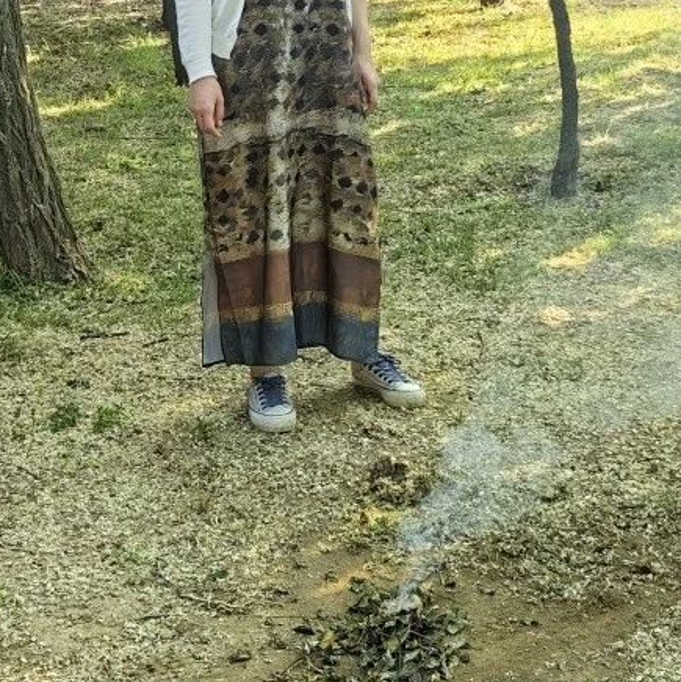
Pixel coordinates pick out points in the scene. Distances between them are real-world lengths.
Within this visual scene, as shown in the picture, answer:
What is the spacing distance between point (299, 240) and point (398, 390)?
582 mm

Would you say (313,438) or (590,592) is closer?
(590,592)

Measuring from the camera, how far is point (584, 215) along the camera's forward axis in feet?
21.9

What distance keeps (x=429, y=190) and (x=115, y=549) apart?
364cm

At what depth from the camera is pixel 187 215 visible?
6851mm

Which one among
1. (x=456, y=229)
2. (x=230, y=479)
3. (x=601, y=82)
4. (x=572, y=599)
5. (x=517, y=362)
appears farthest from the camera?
(x=601, y=82)

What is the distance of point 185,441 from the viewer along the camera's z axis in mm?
4524

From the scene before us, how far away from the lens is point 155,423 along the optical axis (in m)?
4.66

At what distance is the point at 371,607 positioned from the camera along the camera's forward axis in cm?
354

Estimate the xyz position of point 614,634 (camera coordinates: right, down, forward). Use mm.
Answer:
(606, 653, 3448)

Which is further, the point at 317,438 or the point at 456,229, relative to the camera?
the point at 456,229

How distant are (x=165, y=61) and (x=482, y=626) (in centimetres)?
792

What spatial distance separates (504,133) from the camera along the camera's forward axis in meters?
8.18

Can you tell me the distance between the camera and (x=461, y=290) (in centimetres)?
574

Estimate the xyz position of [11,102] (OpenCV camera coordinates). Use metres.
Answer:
(-1.30, -0.94, 5.83)

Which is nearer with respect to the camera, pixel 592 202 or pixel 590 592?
pixel 590 592

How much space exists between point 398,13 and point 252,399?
8.97 m

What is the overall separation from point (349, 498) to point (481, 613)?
68 centimetres

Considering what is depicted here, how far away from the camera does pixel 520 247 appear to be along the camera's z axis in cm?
624

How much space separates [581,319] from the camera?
5.40 metres

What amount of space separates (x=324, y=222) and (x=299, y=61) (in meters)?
0.49

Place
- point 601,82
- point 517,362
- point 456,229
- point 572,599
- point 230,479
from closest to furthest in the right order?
point 572,599 < point 230,479 < point 517,362 < point 456,229 < point 601,82

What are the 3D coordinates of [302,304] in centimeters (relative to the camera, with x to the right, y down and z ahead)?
(-11, -11, 450)
